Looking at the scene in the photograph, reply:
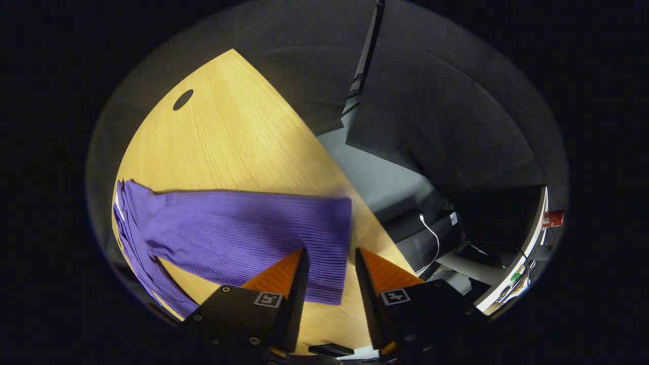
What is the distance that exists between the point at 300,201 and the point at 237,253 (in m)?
0.094

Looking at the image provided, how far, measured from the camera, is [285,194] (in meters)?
0.143

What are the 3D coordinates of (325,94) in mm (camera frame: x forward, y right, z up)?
(560, 2, 430)

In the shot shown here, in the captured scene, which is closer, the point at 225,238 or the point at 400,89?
the point at 225,238

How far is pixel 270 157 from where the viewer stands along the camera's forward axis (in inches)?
5.79

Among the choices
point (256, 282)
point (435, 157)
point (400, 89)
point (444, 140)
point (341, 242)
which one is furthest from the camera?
point (435, 157)

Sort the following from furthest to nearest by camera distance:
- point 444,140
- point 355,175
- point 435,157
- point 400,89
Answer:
point 355,175 → point 435,157 → point 444,140 → point 400,89

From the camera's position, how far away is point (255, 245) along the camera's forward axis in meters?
0.138

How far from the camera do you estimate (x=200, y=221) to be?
5.57 inches

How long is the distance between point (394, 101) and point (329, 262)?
24.29 inches

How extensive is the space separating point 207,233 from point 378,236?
181mm

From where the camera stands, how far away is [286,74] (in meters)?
0.389

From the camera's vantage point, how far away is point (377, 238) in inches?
5.43

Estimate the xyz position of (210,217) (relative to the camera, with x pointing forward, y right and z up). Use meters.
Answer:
(0.141, -0.125, -0.037)

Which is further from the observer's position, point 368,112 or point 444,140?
point 368,112

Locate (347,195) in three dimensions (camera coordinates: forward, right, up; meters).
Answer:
(0.142, 0.019, -0.008)

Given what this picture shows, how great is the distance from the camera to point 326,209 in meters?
0.140

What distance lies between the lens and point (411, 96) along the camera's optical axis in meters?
0.403

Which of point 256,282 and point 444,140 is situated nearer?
point 256,282

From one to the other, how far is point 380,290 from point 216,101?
0.288 m

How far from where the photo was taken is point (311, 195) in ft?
0.469

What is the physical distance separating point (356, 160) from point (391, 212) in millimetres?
442

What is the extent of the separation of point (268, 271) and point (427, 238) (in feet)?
1.960
